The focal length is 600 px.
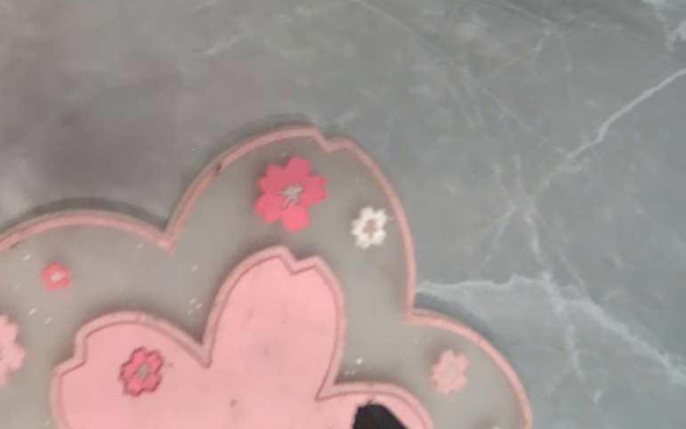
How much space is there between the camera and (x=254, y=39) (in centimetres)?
14.9

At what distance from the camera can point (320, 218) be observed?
0.164 m

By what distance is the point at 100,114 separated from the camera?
0.439ft

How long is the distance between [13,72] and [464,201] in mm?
123

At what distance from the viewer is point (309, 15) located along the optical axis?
0.510 ft

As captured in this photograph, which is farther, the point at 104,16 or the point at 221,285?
the point at 221,285

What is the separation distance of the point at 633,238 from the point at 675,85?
4.3 cm

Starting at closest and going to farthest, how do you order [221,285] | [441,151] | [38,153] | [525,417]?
[38,153]
[221,285]
[441,151]
[525,417]

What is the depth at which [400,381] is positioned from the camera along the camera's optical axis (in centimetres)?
18.1

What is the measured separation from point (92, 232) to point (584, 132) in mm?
138

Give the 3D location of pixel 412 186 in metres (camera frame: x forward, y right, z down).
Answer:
(0.176, 0.016, -0.008)

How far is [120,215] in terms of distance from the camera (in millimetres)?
140

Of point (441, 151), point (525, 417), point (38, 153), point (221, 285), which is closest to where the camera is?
point (38, 153)

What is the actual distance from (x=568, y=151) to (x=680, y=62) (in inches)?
1.71

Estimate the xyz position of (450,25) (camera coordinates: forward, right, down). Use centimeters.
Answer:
(17.5, 2.7, -4.8)

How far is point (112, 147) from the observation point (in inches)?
5.37

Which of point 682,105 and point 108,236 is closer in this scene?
point 108,236

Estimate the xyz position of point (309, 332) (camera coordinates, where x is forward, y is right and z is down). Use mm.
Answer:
(166, -10, 27)

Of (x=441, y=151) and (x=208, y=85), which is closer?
(x=208, y=85)

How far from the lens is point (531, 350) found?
199 mm

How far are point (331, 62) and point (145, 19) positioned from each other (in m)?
0.050

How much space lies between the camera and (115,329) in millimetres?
143
